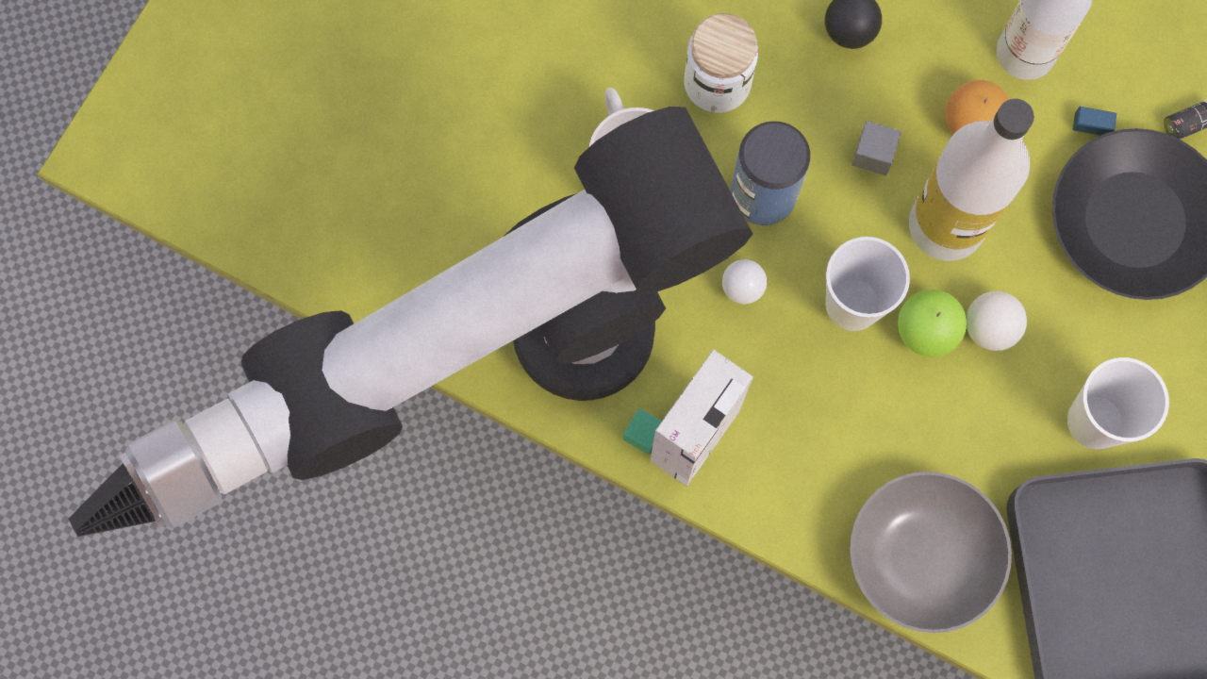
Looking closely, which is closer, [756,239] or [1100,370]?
[1100,370]

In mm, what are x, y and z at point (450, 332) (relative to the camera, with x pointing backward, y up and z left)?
(-1522, 6, 127)

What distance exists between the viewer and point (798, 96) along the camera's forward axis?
1834mm

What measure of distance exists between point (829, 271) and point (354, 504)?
1155 mm

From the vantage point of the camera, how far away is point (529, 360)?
5.686 ft

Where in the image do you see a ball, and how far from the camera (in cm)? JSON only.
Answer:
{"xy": [996, 321], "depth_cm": 172.4}

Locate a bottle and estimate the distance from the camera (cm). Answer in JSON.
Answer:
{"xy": [972, 183], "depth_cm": 160.1}

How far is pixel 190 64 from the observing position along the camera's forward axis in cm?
183.8

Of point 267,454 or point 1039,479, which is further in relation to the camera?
point 1039,479

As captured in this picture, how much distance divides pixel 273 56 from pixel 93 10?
3.628ft

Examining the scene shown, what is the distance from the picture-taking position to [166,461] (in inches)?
60.73

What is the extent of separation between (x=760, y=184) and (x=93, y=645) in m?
1.38

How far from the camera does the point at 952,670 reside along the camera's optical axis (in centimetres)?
259.8

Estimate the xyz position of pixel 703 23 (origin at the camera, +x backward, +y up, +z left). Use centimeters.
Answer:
(-174.1, 30.0, -9.5)

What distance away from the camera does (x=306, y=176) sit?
71.31 inches

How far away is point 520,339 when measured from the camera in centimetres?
173.8

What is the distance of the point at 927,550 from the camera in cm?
172.4

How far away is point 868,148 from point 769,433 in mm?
293

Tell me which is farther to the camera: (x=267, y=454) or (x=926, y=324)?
(x=926, y=324)
